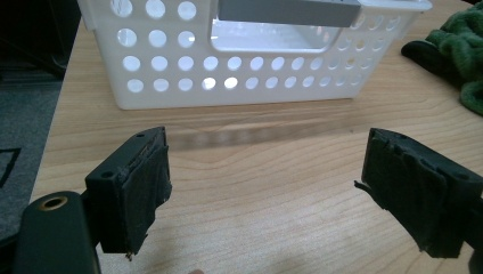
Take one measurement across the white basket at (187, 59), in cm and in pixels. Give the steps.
True size ≈ 18.9 cm
Opposite edges: (101, 54), (383, 54)
Size in pixels = 383 - 101 = 282 px
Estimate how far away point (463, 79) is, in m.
0.264
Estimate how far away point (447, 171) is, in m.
0.064
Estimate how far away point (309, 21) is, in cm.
13.4
